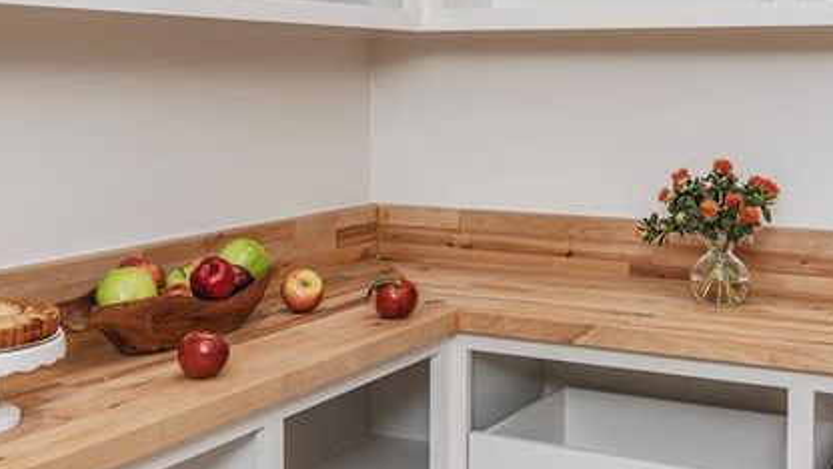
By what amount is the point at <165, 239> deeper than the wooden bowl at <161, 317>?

0.38 meters.

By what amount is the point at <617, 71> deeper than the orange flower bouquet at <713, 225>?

0.37 meters.

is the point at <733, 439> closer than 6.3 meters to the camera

Yes.

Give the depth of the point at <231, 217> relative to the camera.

2.57 meters.

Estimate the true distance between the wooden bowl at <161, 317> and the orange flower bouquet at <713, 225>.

0.93 meters.

